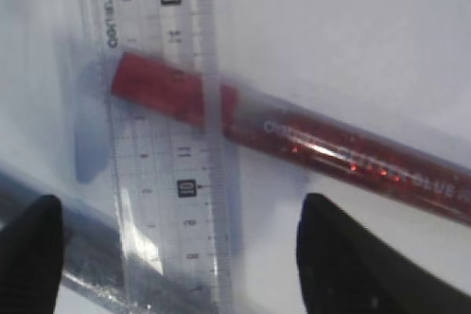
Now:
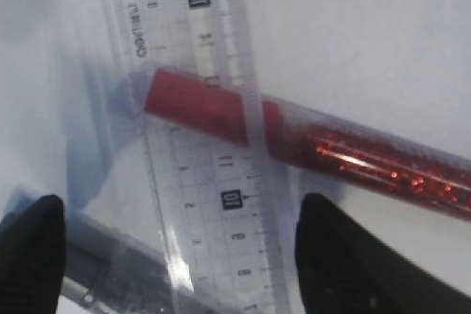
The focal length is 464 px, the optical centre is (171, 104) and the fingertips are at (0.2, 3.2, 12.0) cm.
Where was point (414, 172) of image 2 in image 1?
[377, 163]
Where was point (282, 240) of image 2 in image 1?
[233, 227]
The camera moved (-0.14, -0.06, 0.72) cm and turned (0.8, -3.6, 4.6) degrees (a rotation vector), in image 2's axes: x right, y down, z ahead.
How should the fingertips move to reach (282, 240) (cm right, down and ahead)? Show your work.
Match in image 1: (233, 227)
Lens distortion: small, but the point shifts too little to triangulate reliably
Estimated depth ≈ 12.8 cm
Right of the camera = (x − centre x) × depth / focal length = (282 − 171) × 12.8 / 464 = 3.1 cm
Down from the camera = (y − centre y) × depth / focal length = (240 − 104) × 12.8 / 464 = 3.8 cm
Offset = (right, down, depth) − fingertips = (3.1, 3.8, 12.8) − (0.2, 3.2, 12.0) = (2.9, 0.6, 0.8) cm
Between the fingers? maybe
